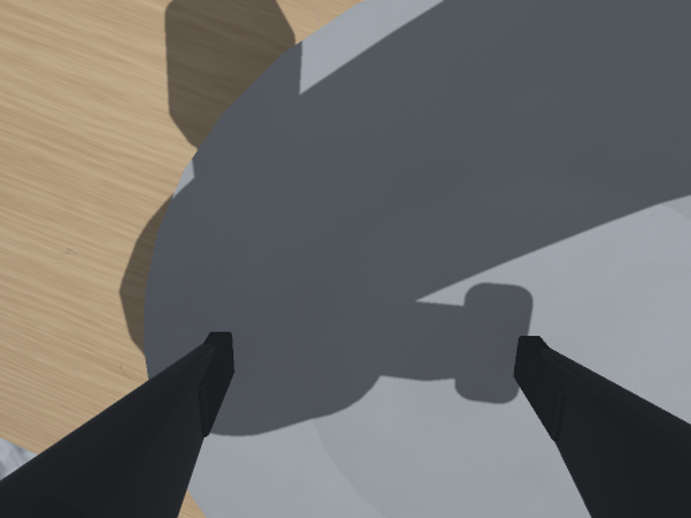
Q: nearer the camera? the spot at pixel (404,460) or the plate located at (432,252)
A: The plate located at (432,252)
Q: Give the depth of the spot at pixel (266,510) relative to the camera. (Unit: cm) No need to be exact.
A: Roughly 19 centimetres
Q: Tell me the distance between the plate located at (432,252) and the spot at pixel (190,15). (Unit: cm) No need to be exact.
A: Roughly 10 centimetres
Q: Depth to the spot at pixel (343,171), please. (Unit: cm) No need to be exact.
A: Roughly 14 centimetres
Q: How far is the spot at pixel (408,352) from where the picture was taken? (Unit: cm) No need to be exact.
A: Roughly 17 centimetres
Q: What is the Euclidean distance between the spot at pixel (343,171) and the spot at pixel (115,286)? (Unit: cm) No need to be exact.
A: Roughly 11 centimetres
